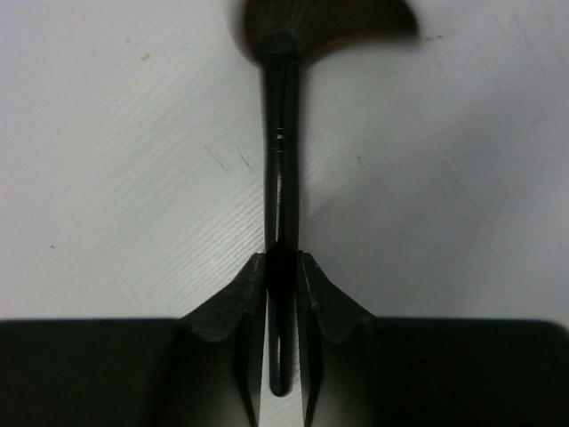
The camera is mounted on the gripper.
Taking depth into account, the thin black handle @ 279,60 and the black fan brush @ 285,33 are 1.1 cm apart.
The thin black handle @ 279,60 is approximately 1.4 cm in width.
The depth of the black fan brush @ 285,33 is 13.9 cm.
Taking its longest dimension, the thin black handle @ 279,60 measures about 15.1 cm.
